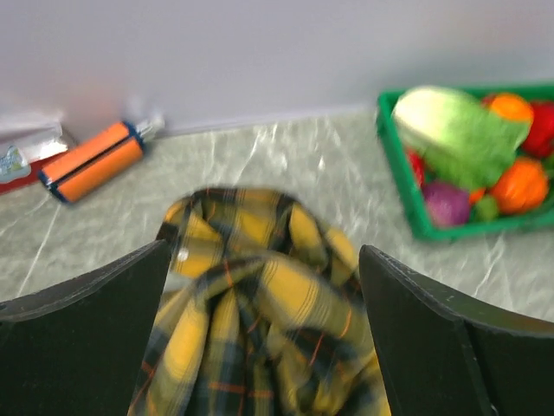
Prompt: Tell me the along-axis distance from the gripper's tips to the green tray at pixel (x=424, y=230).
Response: 181 mm

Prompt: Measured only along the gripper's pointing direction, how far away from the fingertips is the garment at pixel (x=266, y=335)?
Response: 38 mm

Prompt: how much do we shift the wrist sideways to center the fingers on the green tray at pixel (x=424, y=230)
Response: 197 mm to the right

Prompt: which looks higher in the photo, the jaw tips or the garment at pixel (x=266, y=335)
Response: the jaw tips

